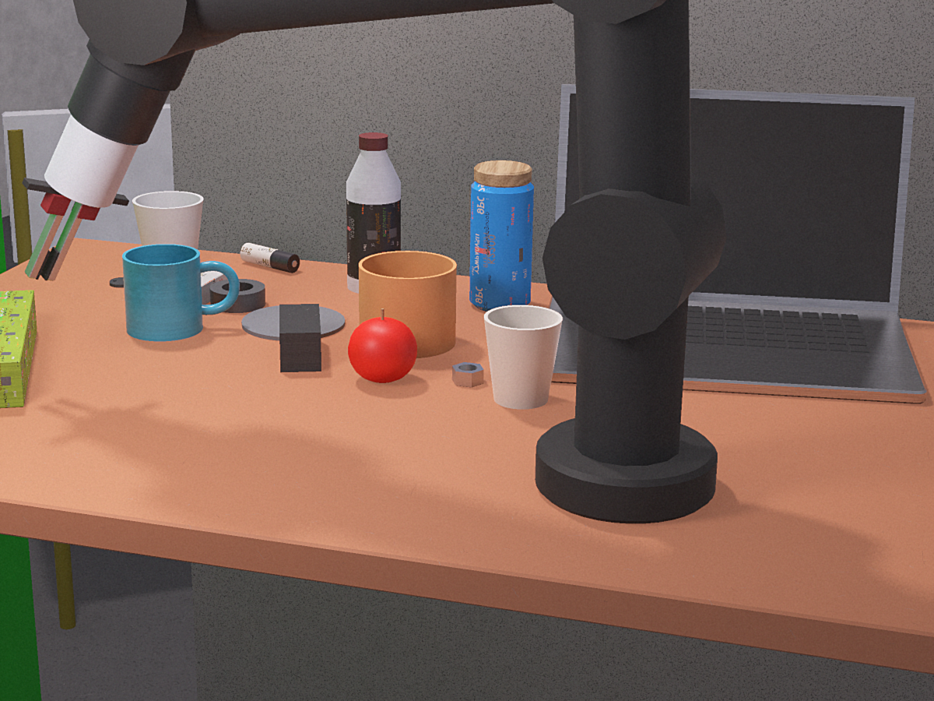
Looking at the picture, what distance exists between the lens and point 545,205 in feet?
6.689

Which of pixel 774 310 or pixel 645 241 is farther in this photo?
pixel 774 310

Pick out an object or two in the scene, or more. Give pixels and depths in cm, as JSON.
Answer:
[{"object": "battery", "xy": [270, 258], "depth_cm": 178.2}, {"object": "bottle", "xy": [371, 205], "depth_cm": 167.9}]

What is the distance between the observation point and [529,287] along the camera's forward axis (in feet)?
5.468

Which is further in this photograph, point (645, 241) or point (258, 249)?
point (258, 249)

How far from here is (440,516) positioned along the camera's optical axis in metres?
1.209

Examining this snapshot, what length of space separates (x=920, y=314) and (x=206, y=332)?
0.867 m

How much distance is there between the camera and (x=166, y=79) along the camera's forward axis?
1.329m

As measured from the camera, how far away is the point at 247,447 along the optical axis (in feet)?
4.349

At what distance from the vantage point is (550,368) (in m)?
1.410

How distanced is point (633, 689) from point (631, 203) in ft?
4.040

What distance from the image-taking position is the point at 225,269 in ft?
5.191

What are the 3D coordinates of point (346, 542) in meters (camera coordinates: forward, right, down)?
(1.166, -0.085, 0.136)

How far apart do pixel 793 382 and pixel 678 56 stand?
41.9 cm

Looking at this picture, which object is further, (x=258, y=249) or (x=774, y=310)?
(x=258, y=249)

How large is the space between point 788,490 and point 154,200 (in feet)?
2.746

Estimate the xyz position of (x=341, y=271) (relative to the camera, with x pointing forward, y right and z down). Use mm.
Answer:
(1789, -136, -86)

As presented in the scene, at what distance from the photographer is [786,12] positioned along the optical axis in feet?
6.185
